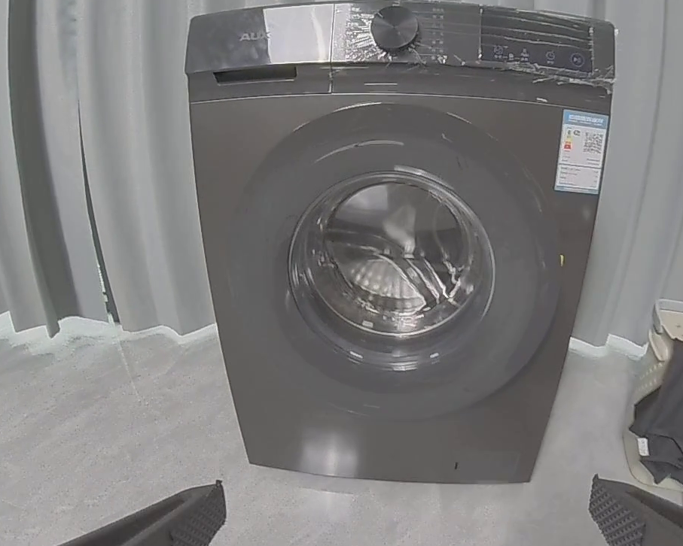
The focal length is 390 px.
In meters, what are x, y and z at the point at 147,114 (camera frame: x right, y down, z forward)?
(-0.587, -0.470, 1.086)

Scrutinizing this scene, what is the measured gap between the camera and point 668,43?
81.7 cm

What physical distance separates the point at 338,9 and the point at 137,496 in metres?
0.955

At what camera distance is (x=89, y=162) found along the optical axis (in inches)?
45.57

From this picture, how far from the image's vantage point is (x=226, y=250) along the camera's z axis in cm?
61.0

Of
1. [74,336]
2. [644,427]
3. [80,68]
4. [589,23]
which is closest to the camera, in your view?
[589,23]

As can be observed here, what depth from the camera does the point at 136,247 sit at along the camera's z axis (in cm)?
130.0

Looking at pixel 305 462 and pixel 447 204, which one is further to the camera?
pixel 305 462

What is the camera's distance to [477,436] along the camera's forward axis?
651 mm

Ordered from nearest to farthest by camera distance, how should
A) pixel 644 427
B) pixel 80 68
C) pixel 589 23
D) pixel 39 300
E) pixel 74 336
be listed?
pixel 589 23
pixel 644 427
pixel 80 68
pixel 39 300
pixel 74 336

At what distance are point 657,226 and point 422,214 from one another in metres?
0.968

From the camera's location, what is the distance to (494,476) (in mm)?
683

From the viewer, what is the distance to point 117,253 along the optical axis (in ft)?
4.193

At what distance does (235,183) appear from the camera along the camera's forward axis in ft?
1.871

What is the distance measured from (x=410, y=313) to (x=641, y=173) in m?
0.868

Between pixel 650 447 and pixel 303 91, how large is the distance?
0.840 metres

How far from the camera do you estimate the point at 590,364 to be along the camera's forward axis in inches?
42.56

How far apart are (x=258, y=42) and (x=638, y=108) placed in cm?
102.8

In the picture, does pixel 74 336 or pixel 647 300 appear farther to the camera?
pixel 74 336

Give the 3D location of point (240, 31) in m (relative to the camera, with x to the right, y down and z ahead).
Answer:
(-0.145, -0.328, 0.488)

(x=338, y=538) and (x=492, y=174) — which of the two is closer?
(x=492, y=174)

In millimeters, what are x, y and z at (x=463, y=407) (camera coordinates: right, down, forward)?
(190, 214, 580)

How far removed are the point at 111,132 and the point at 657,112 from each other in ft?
5.465
